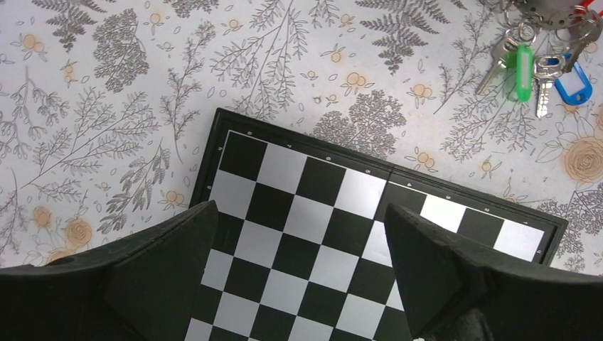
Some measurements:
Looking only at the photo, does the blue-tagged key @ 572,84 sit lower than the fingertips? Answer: No
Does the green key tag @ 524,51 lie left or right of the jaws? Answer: Right
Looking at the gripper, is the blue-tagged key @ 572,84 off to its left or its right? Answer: Right
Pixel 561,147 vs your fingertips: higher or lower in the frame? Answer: Higher
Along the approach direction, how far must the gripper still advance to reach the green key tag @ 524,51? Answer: About 163 millimeters
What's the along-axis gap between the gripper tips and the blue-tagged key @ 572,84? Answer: About 149 millimeters
